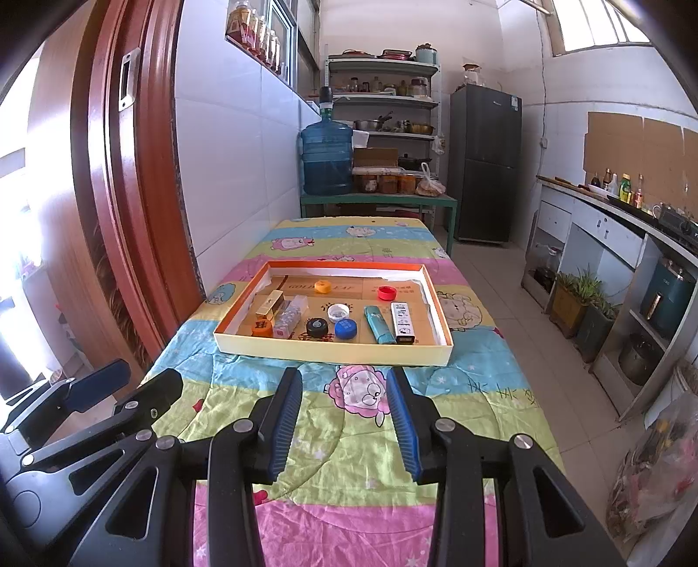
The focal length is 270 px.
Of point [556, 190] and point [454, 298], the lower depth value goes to point [454, 298].
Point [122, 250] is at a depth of 30.8 centimetres.
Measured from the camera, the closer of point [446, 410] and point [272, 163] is point [446, 410].
